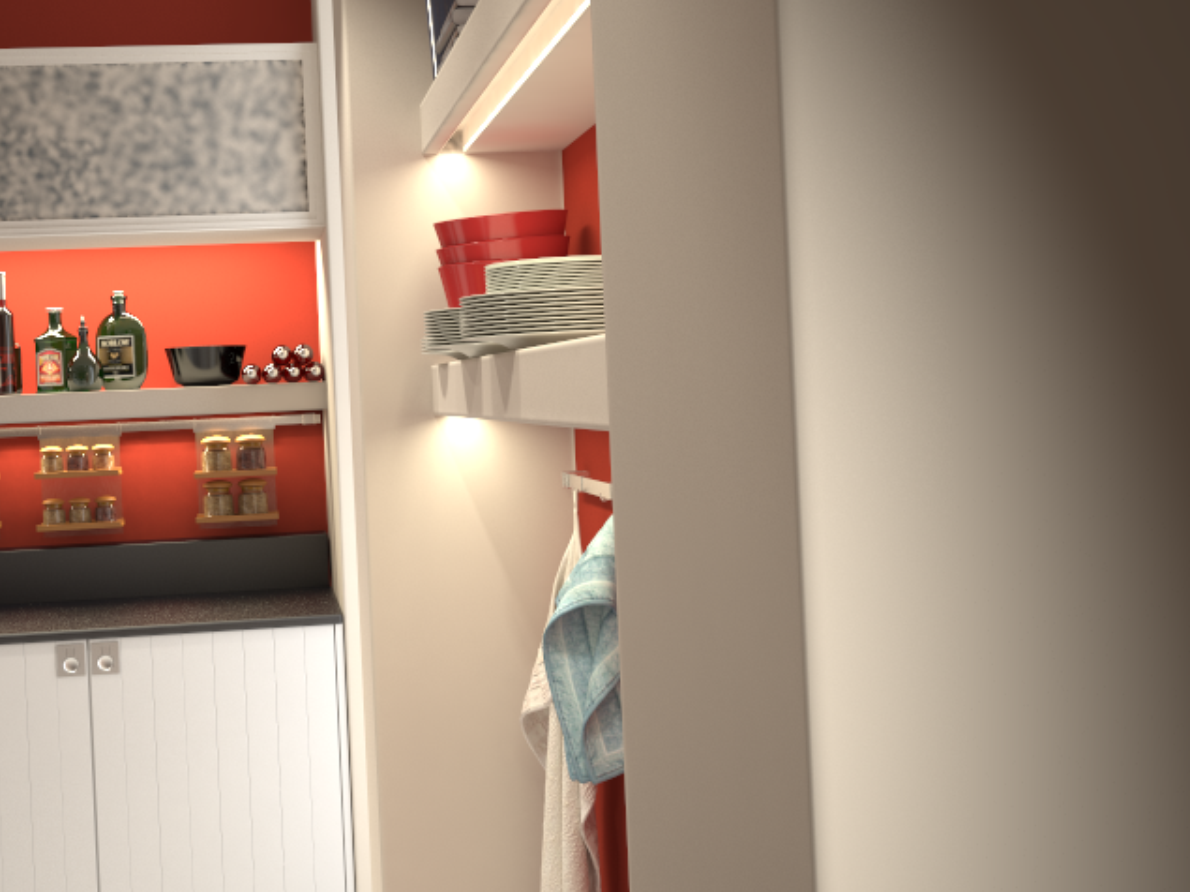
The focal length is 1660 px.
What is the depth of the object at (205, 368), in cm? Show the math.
Edge pixels: (166, 355), (244, 353)
True size ≈ 24.0 cm
Size in the image = √((244 - 166)² + (355 - 353)²) = 78 px
Depth = focal length · true size / size in the image = 1660 · 24.0 / 78 = 510.8 cm
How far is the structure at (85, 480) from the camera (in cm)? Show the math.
Edge pixels: (79, 425), (79, 534)
True size ≈ 33.8 cm
Size in the image = 534 - 425 = 109 px
Depth = focal length · true size / size in the image = 1660 · 33.8 / 109 = 514.8 cm
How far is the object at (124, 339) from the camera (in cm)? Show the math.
Edge pixels: (119, 289), (119, 389)
True size ≈ 30.6 cm
Size in the image = 389 - 289 = 100 px
Depth = focal length · true size / size in the image = 1660 · 30.6 / 100 = 508.0 cm
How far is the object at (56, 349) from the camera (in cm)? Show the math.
Edge pixels: (56, 306), (57, 391)
True size ≈ 25.7 cm
Size in the image = √((57 - 56)² + (391 - 306)²) = 85 px
Depth = focal length · true size / size in the image = 1660 · 25.7 / 85 = 501.9 cm
